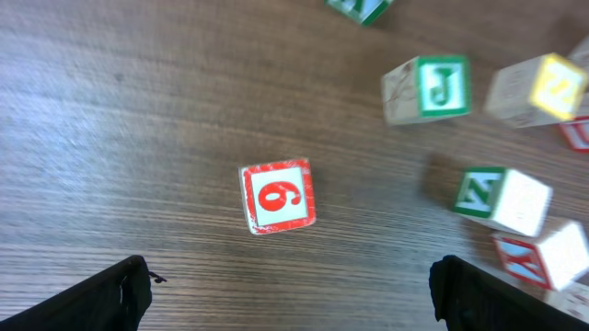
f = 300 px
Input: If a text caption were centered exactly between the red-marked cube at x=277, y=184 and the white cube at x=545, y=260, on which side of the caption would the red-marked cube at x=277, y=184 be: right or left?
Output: Left.
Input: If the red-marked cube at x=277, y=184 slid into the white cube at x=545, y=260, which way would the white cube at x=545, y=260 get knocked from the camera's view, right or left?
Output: Right.
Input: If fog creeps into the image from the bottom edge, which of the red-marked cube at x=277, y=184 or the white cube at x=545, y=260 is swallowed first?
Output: The white cube.
